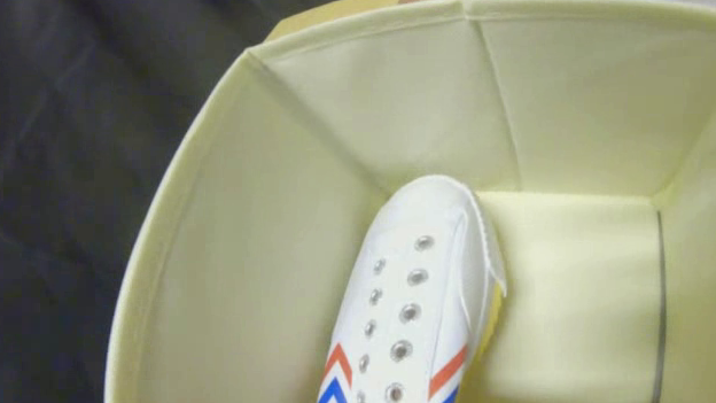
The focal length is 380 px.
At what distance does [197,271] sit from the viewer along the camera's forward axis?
0.134 meters

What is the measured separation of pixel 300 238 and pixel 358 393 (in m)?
0.090

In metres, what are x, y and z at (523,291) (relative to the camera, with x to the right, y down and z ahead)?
(0.098, 0.060, 0.202)

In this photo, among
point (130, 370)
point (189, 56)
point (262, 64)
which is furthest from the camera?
point (189, 56)

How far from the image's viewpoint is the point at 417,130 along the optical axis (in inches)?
7.37

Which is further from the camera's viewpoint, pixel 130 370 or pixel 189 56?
pixel 189 56

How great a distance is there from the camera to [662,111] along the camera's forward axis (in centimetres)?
11.6

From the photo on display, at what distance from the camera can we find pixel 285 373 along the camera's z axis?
164mm

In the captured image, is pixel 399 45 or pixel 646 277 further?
pixel 646 277

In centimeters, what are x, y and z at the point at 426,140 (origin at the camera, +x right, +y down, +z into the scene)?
(3.5, -3.8, 19.5)

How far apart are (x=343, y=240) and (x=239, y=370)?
103mm

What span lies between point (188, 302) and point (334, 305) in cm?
9.4

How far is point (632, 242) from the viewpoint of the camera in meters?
0.179

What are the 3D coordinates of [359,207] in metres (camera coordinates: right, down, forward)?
(0.001, 0.004, 0.232)

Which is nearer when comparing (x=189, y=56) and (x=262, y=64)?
(x=262, y=64)

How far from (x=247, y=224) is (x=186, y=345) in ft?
0.204

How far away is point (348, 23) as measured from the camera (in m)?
0.125

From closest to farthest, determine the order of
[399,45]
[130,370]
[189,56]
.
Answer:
[130,370] → [399,45] → [189,56]

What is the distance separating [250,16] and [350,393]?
81.1 centimetres

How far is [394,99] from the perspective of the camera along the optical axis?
0.167 meters

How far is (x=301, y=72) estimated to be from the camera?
158 mm

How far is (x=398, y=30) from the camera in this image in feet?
0.406
